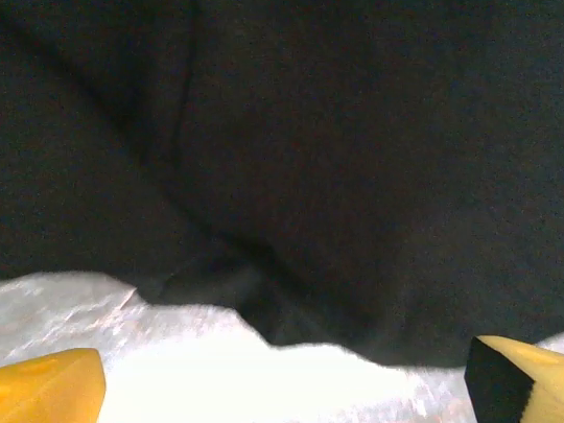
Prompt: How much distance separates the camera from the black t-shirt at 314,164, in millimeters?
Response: 139 mm

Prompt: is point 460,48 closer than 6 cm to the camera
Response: no

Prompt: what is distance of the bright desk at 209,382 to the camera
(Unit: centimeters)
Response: 14.7 cm

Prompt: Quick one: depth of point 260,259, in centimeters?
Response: 14.1 cm

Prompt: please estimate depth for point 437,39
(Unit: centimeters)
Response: 14.0 cm

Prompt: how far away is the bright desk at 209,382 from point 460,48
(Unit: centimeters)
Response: 14.7 cm

